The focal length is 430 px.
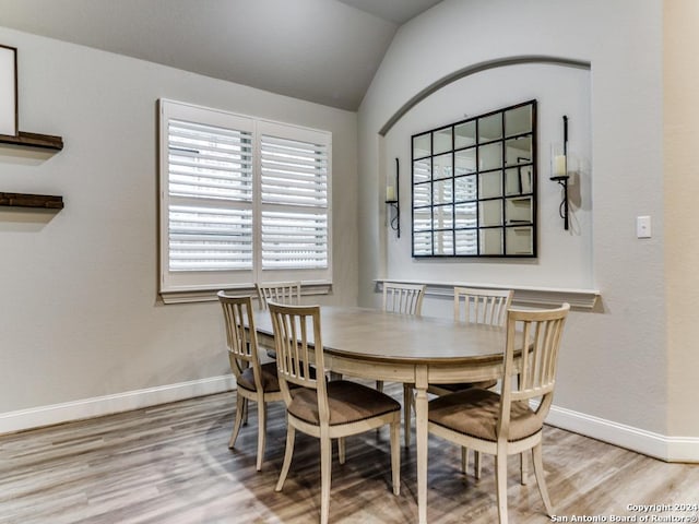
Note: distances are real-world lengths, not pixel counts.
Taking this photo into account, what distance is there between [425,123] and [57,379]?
3.51 meters

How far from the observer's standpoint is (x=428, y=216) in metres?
3.85

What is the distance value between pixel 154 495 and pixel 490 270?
8.62ft

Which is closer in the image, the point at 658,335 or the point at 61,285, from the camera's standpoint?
the point at 658,335

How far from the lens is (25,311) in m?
2.85

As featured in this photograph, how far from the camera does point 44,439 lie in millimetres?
2709

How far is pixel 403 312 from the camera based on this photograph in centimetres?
317

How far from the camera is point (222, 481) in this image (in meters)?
2.19

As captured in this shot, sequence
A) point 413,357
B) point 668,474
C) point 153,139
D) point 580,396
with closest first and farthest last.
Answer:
point 413,357
point 668,474
point 580,396
point 153,139

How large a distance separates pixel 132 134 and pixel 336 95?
6.40 feet

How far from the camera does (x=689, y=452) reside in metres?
2.36

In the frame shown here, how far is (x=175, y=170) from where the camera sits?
3.41 m

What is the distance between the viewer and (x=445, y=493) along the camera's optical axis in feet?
6.82

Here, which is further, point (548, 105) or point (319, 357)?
point (548, 105)

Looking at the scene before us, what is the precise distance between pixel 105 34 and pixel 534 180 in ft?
10.5

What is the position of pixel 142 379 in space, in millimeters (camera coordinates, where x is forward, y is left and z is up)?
(3283, 1578, -895)

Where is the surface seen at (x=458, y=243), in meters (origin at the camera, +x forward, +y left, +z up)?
(3.58, -0.90, 0.15)

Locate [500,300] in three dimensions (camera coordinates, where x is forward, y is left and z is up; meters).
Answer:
(2.62, -0.92, -0.24)

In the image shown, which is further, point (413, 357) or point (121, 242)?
point (121, 242)

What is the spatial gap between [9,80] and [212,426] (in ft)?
8.55

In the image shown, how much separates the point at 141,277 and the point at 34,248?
69 centimetres

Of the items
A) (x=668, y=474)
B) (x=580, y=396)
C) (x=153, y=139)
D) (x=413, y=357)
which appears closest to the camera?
(x=413, y=357)

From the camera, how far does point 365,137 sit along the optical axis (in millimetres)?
4469
